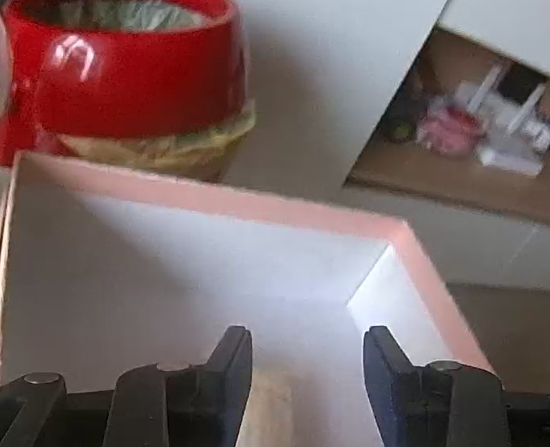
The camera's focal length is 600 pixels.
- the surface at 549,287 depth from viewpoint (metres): 1.553
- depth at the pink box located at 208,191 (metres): 0.257
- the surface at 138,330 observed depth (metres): 0.260
